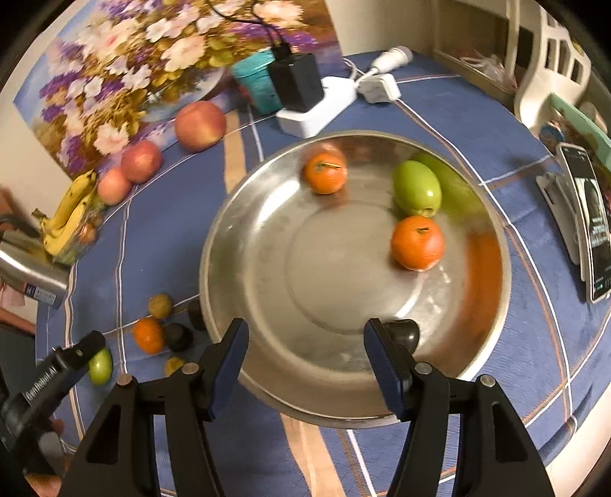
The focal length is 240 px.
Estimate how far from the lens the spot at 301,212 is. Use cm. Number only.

21.0

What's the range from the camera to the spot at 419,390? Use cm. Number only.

6.4

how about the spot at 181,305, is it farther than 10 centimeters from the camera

yes

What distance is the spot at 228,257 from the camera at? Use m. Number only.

0.191

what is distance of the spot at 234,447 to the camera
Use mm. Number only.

143

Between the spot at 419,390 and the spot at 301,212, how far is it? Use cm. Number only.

17.6

